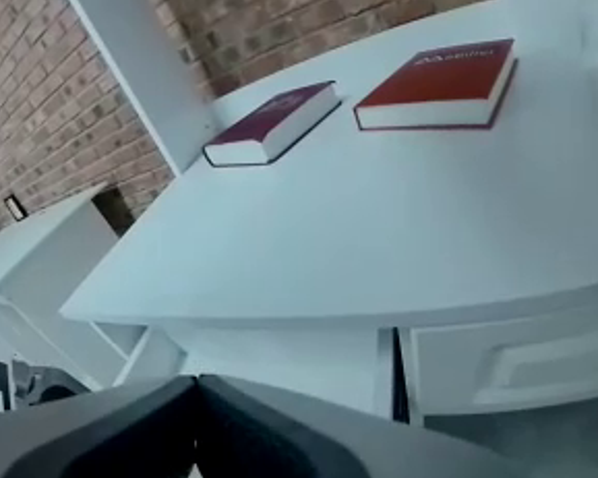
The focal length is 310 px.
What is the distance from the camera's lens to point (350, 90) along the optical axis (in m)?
0.611

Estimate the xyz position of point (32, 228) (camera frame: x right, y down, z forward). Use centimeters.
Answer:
(-101.9, -3.1, 91.4)

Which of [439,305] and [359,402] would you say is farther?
[359,402]

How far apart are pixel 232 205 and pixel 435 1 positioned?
2.044 ft

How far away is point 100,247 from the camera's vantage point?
0.940 metres

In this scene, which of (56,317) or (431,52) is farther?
(56,317)

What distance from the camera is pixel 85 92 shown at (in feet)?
2.546

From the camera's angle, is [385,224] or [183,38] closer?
[385,224]

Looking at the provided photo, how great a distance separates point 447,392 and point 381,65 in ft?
1.916

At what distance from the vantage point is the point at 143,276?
1.068 ft

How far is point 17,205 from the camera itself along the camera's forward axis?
1190 mm

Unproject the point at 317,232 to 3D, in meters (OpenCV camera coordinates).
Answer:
(0.017, -0.006, 0.287)

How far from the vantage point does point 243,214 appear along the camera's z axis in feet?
1.183

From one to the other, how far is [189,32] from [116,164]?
1.814 feet

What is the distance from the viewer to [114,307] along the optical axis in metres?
0.292

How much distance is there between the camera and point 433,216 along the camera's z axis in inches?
9.97

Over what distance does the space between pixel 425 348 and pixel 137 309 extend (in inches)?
9.94
